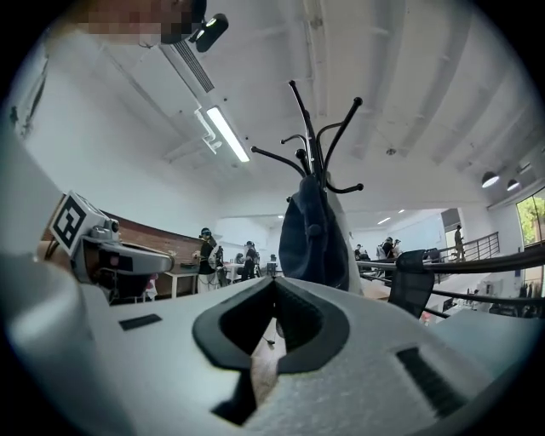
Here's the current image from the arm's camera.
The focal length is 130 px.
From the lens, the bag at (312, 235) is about 0.18 meters away.
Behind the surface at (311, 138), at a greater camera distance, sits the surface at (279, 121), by 1.69 meters.
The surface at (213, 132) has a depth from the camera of 1.64 meters.
